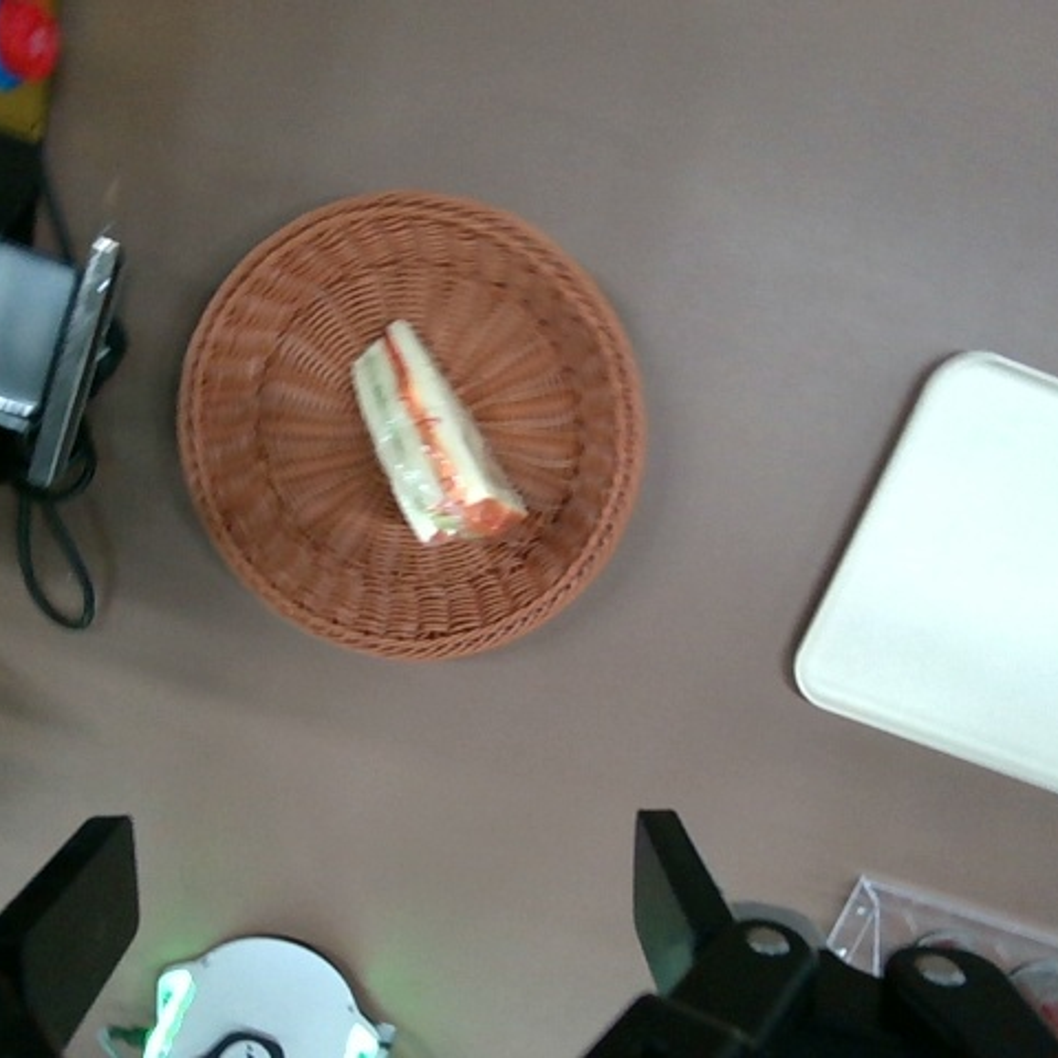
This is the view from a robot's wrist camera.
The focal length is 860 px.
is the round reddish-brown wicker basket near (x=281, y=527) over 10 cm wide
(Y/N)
Y
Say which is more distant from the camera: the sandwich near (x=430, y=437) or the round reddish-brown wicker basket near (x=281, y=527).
round reddish-brown wicker basket
